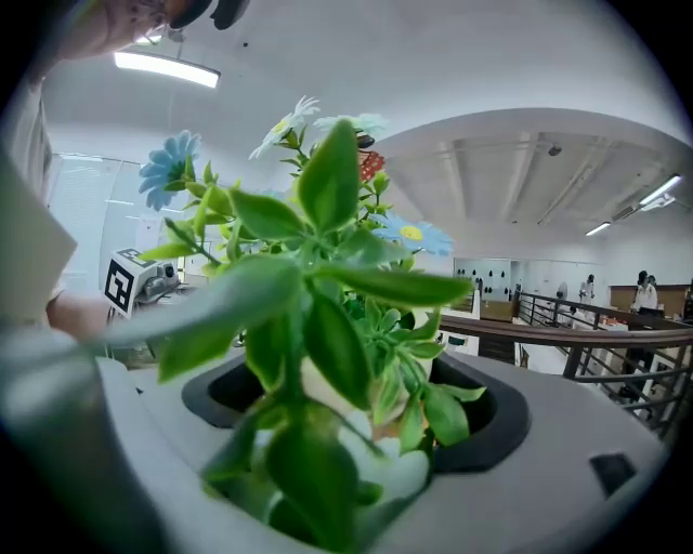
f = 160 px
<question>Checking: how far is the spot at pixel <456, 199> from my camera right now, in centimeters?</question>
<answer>approximately 417.1 centimeters</answer>
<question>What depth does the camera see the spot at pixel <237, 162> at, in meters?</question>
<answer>approximately 1.954 meters</answer>
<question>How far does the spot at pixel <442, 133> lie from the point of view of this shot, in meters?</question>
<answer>approximately 0.779 meters</answer>
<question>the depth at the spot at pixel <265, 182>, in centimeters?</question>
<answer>approximately 236.0 centimeters</answer>
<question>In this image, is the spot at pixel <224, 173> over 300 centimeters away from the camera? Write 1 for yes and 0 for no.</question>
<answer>0</answer>
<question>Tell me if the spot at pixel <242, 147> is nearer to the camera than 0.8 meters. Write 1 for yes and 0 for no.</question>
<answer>0</answer>
